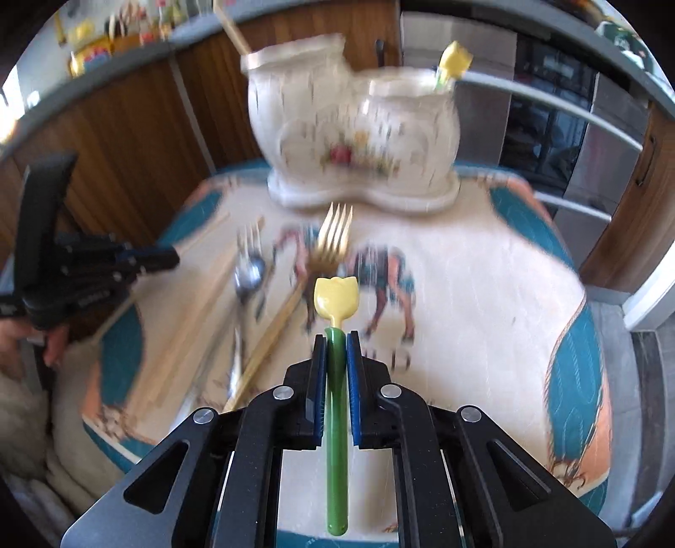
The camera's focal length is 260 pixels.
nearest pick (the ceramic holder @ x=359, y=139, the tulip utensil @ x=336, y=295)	tulip utensil
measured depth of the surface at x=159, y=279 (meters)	0.21
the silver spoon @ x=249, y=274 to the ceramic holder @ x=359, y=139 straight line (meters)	0.14
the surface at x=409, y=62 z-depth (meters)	0.31
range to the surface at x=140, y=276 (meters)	0.22
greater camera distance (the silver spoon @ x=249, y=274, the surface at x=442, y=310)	silver spoon @ x=249, y=274
